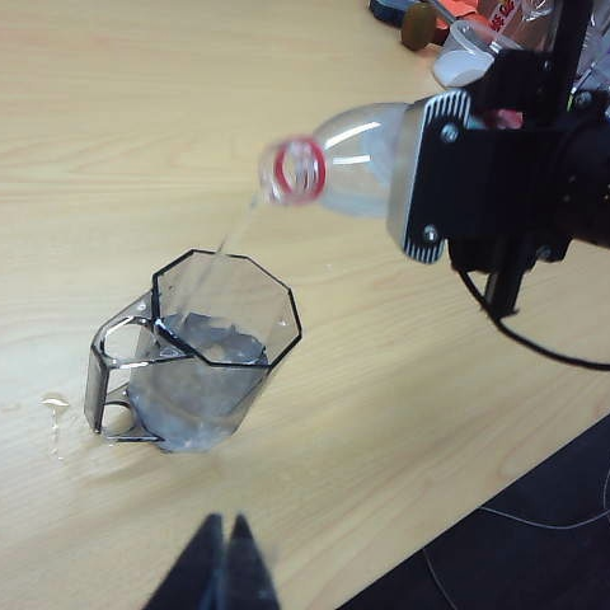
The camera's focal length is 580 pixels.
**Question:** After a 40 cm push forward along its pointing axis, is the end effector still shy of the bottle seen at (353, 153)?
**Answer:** no

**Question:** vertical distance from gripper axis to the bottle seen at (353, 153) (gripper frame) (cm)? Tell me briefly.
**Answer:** I'd say 0.6 cm up.

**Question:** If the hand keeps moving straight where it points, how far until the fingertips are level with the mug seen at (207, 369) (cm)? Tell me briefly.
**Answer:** Something like 15.6 cm.

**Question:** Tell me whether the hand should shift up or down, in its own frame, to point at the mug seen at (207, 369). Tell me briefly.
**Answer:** It's down in the gripper's frame.

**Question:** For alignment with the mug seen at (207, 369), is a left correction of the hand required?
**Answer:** yes

